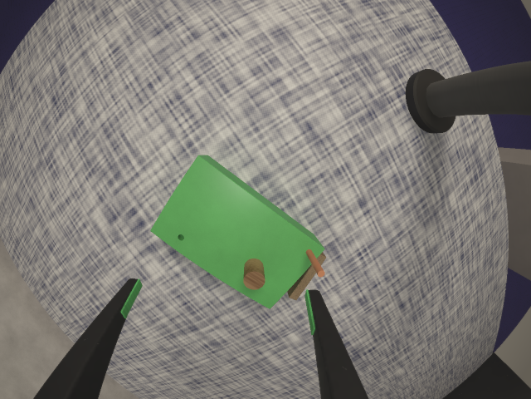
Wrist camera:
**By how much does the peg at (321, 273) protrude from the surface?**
2 in.

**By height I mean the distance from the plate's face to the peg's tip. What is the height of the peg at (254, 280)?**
1 in.

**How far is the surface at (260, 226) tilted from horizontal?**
0°.

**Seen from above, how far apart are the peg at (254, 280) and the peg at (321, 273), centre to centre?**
2 in.

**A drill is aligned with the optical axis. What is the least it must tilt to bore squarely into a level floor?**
12°.

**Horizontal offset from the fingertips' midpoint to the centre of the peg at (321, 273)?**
3 in.

